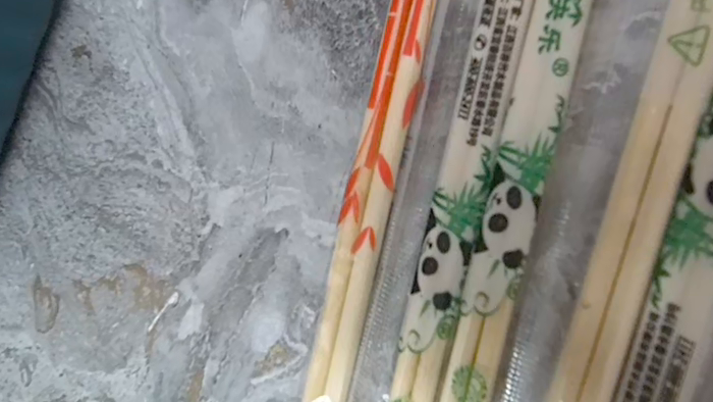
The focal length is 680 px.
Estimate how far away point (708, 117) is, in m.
0.13
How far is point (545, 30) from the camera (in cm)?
13.9
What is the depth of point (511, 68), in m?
0.14
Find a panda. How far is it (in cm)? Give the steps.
Position in the image: (509, 205)
Endpoints: (483, 314), (519, 184)
Size in the image = √((519 - 483)² + (314 - 184)²) = 135 px
True size ≈ 2.6 cm
Distance = focal length · true size / size in the image = 680 · 2.6 / 135 = 13.1 cm
